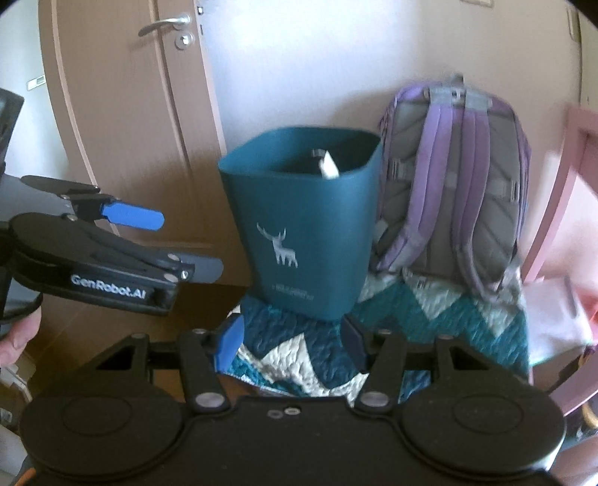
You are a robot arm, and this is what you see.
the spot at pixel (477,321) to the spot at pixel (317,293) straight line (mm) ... 314
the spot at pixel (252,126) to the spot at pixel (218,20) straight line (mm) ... 358
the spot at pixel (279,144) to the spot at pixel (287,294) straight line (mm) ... 275
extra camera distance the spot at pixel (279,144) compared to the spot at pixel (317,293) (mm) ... 64
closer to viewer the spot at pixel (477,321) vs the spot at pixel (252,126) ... spot at pixel (477,321)
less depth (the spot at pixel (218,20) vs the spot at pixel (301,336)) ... spot at pixel (301,336)
